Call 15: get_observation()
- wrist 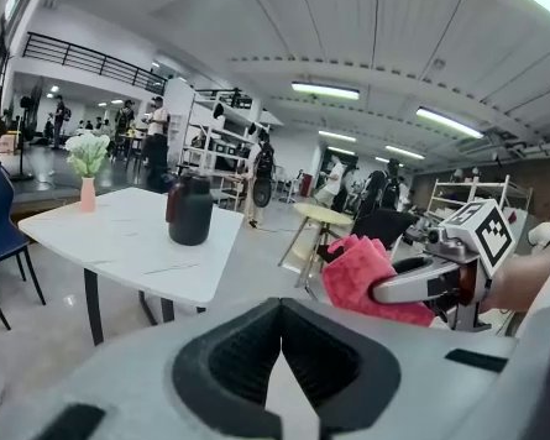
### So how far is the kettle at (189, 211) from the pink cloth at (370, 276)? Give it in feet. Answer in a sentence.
Going straight from the kettle at (189, 211) to the pink cloth at (370, 276) covers 1.6 feet.

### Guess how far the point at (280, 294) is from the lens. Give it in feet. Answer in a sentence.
The distance from the camera to the point at (280, 294) is 5.4 feet.

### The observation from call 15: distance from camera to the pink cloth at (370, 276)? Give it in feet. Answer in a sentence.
The distance from the camera to the pink cloth at (370, 276) is 0.6 feet.

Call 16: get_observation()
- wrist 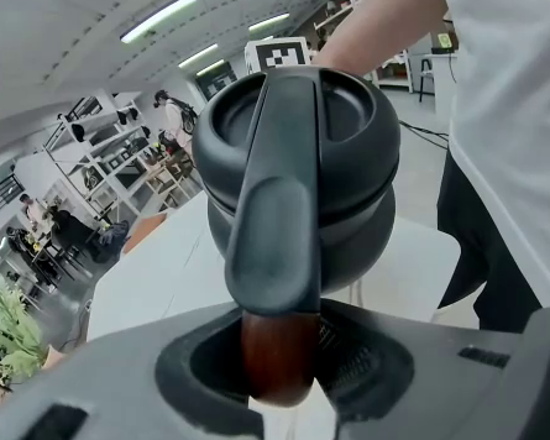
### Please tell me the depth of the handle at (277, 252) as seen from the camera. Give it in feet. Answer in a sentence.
Looking through the camera, the handle at (277, 252) is about 0.2 feet away.

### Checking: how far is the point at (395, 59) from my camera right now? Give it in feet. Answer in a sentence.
The distance from the camera to the point at (395, 59) is 7.3 feet.

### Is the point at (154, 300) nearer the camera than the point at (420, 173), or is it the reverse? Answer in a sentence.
The nearer to the camera, of the point at (154, 300) and the point at (420, 173), is the point at (154, 300).

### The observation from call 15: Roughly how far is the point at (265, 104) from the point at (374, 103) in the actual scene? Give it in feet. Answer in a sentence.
The straight-line distance between the point at (265, 104) and the point at (374, 103) is 9.3 feet.

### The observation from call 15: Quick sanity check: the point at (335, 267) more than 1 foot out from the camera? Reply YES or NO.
NO

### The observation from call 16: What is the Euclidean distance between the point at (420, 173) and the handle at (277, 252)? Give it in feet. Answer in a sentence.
distance from the point at (420, 173) to the handle at (277, 252) is roughly 6.0 feet

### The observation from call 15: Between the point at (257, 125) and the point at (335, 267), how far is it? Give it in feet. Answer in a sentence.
Going straight from the point at (335, 267) to the point at (257, 125) covers 13.9 feet.

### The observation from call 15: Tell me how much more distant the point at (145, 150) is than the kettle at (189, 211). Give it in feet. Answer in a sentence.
Along the optical axis, the point at (145, 150) is offset behind the kettle at (189, 211) by 6.2 feet.

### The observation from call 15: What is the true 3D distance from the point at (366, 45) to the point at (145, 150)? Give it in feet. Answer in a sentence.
The point at (145, 150) lies at a distance from the point at (366, 45) of about 11.4 feet.

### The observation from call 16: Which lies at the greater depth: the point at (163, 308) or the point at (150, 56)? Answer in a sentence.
Between the point at (163, 308) and the point at (150, 56), the object deeper in the scene is the point at (150, 56).

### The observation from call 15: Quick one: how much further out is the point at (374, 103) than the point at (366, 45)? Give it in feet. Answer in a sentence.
Depth-wise, the point at (374, 103) exceeds the point at (366, 45) by 5.2 feet.

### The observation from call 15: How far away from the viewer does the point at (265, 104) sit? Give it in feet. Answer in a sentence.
The depth at the point at (265, 104) is 15.2 feet.

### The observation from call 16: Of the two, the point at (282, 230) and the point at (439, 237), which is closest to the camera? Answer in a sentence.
The point at (282, 230) and the point at (439, 237) differ in depth, and the closer of them is the point at (282, 230).

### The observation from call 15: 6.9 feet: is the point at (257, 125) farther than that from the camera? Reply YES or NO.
YES

